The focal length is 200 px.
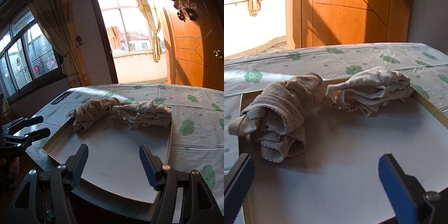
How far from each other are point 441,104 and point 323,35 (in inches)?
38.56

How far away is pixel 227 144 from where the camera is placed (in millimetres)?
248

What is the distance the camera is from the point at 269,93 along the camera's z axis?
245 mm

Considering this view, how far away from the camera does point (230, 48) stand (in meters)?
2.26

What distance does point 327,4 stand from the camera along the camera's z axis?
1.05 meters

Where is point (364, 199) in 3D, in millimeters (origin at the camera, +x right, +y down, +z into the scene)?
(34, 98, 203)

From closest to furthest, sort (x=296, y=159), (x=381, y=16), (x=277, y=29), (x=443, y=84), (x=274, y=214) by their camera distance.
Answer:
1. (x=274, y=214)
2. (x=296, y=159)
3. (x=443, y=84)
4. (x=381, y=16)
5. (x=277, y=29)

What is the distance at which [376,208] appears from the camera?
19.5 centimetres

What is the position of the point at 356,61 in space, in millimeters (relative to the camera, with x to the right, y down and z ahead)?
(58, -139, 525)

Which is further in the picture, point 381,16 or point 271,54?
point 381,16

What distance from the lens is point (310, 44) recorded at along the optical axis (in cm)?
130.1

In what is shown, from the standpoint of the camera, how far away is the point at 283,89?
256 millimetres

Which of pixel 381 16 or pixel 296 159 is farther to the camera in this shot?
pixel 381 16

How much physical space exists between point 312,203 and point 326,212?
18mm

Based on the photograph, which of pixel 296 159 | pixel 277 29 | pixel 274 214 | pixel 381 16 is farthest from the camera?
pixel 277 29

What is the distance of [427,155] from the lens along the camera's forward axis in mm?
261

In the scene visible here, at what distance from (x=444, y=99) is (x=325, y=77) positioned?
0.907 feet

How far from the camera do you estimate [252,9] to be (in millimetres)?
2240

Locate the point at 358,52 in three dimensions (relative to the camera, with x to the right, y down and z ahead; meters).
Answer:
(0.071, -0.183, 0.584)

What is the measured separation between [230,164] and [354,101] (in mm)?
219

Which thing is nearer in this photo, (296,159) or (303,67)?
(296,159)

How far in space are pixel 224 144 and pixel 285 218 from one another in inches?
5.76

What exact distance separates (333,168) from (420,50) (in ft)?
2.07
